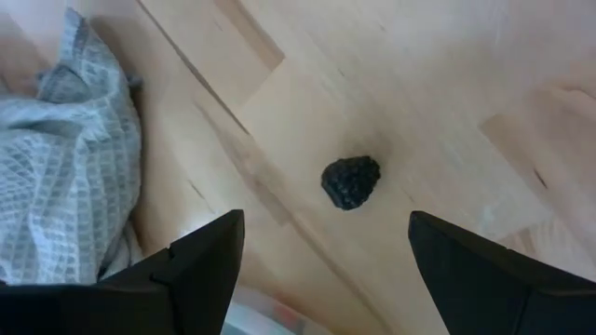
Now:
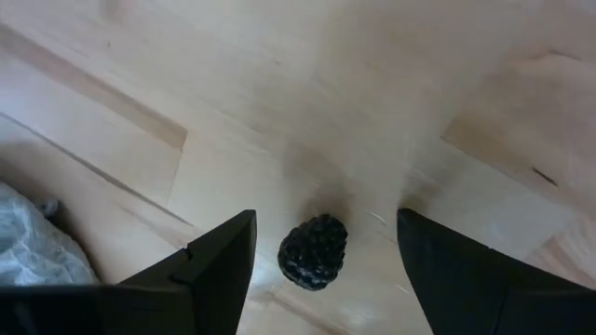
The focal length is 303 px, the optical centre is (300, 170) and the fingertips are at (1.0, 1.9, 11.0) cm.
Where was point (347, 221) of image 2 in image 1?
[383, 168]
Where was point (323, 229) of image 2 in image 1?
[364, 165]
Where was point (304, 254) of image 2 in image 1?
[345, 177]
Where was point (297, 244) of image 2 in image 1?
[340, 170]
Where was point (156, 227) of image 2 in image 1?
[217, 127]
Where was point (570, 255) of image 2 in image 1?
[534, 243]
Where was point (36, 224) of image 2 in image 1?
[122, 88]
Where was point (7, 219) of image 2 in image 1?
[98, 75]
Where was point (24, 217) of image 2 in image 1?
[115, 78]
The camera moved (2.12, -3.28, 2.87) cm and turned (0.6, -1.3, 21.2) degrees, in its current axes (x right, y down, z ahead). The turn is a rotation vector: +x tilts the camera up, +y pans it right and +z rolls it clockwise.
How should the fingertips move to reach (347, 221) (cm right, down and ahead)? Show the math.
Match in image 1: (383, 168)
Lens distortion: small
Without the rotation = (383, 168) rotated by (-0.6, 1.3, -21.2) degrees = (384, 140)
Shift in y = 140 - 221 = -81 px
Pixels from centre = 140 - 170 = -30 px
Depth = (focal length · move down - pixels from centre · move ahead) / shift = (303 · (-3.28) - (-30) · 2.87) / (-81) = (-993.84 - (-86.1)) / (-81) = -907.74 / (-81) = 11.2 cm
Right of the camera = (x - centre x) · depth / focal length = (347 - 300) · 11.2 / 303 = 1.7 cm
Down from the camera = (y - centre y) · depth / focal length = (221 - 170) · 11.2 / 303 = 1.9 cm
From the fingertips = (right, down, depth) - fingertips = (1.7, 1.9, 11.2) - (1.0, 1.9, 11.0) = (0.7, 0.0, 0.2) cm
Is that point where the fingertips would close? yes
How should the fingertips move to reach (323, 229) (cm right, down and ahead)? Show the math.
Match in image 1: (364, 165)
Lens distortion: small
Without the rotation = (364, 165) rotated by (-0.6, 1.3, -21.2) degrees = (365, 144)
Shift in y = 144 - 229 = -85 px
Pixels from centre = 144 - 170 = -26 px
Depth = (focal length · move down - pixels from centre · move ahead) / shift = (303 · (-3.28) - (-26) · 2.87) / (-85) = (-993.84 - (-74.62)) / (-85) = -919.22 / (-85) = 10.8 cm
Right of the camera = (x - centre x) · depth / focal length = (323 - 300) · 10.8 / 303 = 0.8 cm
Down from the camera = (y - centre y) · depth / focal length = (229 - 170) · 10.8 / 303 = 2.1 cm
From the fingertips = (right, down, depth) - fingertips = (0.8, 2.1, 10.8) - (1.0, 1.9, 11.0) = (-0.2, 0.2, -0.2) cm
Is that point where the fingertips would close? yes
